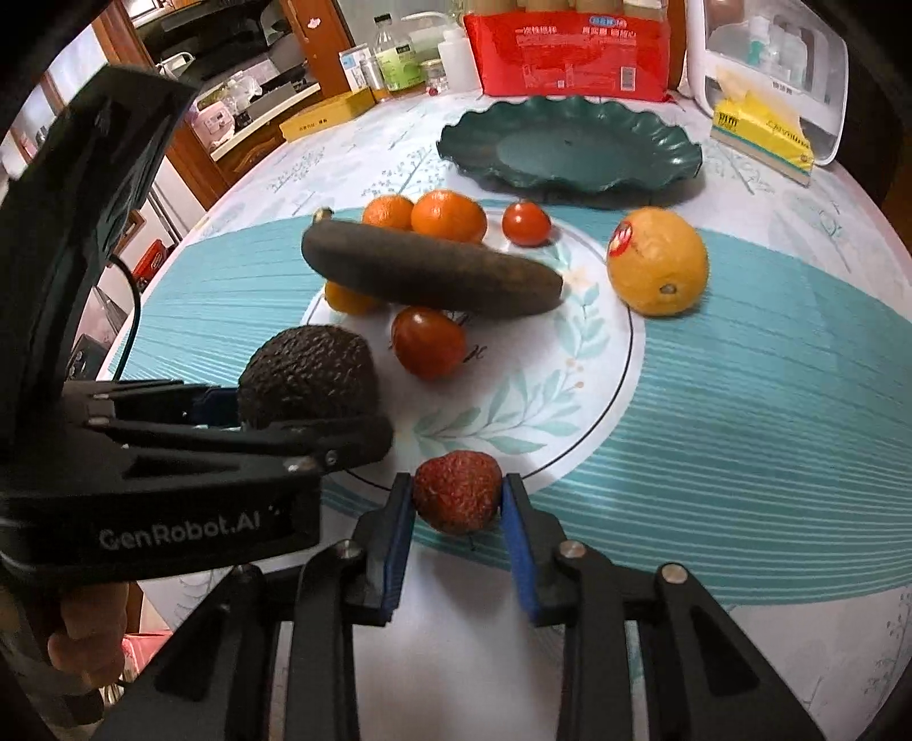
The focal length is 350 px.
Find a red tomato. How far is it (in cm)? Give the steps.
Location: (428, 341)
Edges: (406, 369), (447, 315)
Size in pixels = √((447 − 406)² + (369 − 315)²) = 68 px
True size ≈ 3.1 cm
Distance from the camera = focal length × true size / size in pixels = 350 × 3.1 / 68 = 16.0 cm
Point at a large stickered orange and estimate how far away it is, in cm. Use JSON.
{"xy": [656, 261], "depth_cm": 12.8}
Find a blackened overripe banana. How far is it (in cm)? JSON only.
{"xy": [431, 273], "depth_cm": 15.0}
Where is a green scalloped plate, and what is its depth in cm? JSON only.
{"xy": [570, 145], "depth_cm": 25.1}
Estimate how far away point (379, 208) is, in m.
0.200
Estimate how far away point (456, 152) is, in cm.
25.3
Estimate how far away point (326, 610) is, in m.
0.054
